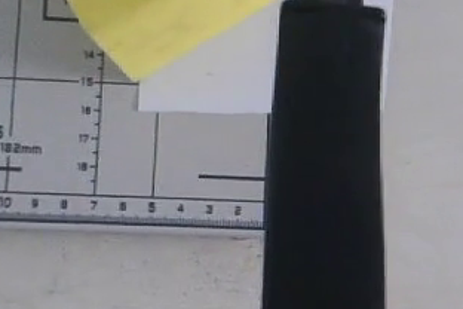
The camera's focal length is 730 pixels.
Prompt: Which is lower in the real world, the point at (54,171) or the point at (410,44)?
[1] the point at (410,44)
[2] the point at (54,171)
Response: 1

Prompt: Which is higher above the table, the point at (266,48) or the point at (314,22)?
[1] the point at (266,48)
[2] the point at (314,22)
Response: 2

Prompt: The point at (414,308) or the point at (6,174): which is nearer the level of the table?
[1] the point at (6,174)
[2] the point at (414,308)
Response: 2

